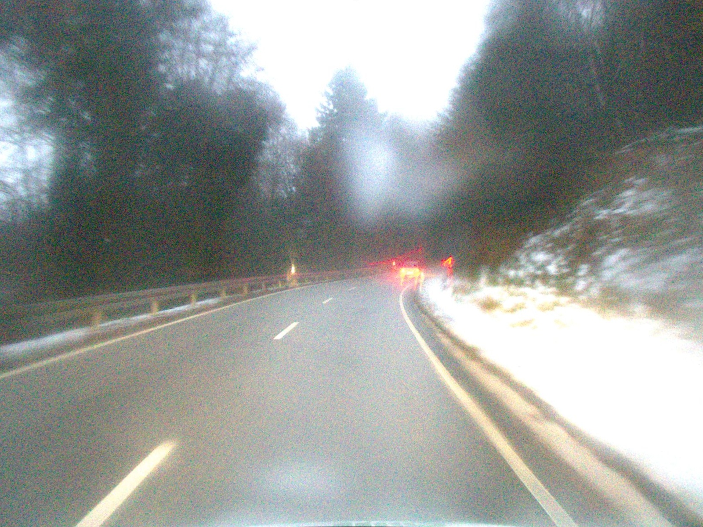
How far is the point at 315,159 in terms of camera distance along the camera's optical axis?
65393 mm

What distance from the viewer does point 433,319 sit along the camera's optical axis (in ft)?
62.0

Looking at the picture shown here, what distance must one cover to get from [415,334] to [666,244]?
6.79 meters

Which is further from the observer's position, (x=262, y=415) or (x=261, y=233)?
(x=261, y=233)

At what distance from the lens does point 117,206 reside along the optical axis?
30.2 metres

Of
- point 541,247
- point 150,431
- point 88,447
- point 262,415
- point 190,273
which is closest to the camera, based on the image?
point 88,447

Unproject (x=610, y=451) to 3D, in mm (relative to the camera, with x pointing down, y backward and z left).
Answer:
(1437, -5687, -2076)

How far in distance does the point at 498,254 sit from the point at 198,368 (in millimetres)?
13661

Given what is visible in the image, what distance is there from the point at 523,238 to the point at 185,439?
567 inches

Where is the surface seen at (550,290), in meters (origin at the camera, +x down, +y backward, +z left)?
(0.51, -14.42, -4.04)

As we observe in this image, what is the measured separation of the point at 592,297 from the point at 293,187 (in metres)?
45.2

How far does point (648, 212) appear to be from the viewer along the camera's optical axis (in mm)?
10992

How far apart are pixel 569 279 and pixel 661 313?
4.09 metres

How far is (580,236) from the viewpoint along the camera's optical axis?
44.2 ft

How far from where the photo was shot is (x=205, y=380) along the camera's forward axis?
904 cm

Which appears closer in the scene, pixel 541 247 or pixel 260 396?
pixel 260 396

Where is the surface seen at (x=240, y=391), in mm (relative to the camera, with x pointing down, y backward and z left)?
(1422, -8273, 1290)

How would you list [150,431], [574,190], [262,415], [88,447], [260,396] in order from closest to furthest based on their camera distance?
[88,447]
[150,431]
[262,415]
[260,396]
[574,190]

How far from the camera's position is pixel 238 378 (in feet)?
30.6

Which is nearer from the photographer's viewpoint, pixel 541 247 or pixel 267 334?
pixel 267 334

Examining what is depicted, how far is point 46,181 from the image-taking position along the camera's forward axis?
2483 centimetres

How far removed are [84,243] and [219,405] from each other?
71.3 feet

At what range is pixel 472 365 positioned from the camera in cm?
1114
